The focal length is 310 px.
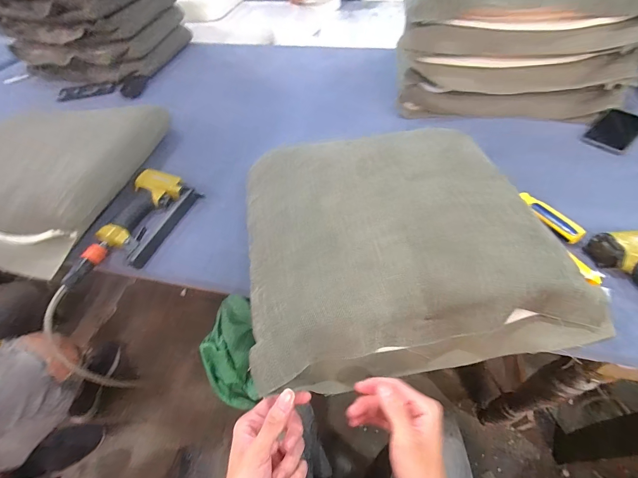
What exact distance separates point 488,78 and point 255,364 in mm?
757

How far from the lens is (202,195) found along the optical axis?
615 millimetres

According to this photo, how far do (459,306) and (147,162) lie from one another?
2.156ft

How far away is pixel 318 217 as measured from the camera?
474 millimetres

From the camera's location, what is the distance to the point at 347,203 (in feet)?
1.603

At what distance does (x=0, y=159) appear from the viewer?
0.612 meters

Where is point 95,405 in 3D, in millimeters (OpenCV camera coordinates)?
(-836, 624, 1155)

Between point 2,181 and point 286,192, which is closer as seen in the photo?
point 286,192

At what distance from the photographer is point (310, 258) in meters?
0.428

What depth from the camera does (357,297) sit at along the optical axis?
38.4cm

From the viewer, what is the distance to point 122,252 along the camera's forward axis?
1.752 feet

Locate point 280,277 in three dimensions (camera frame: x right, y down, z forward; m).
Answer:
(-0.052, 0.051, 0.409)

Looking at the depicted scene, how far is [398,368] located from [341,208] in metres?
0.248

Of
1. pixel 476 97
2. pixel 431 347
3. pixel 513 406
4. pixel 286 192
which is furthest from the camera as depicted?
pixel 513 406

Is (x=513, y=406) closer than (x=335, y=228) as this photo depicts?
No

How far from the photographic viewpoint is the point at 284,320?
36.7cm

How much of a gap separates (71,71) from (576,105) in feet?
4.836

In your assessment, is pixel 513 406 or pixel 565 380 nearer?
pixel 565 380

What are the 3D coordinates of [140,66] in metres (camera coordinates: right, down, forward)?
(-0.584, -0.566, 1.008)

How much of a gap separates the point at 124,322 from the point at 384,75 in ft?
4.963

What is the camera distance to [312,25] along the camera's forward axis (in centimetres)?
181.2

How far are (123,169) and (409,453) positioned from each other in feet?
2.179

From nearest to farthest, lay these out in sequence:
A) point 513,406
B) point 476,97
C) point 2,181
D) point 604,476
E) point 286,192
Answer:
point 286,192 < point 2,181 < point 476,97 < point 513,406 < point 604,476
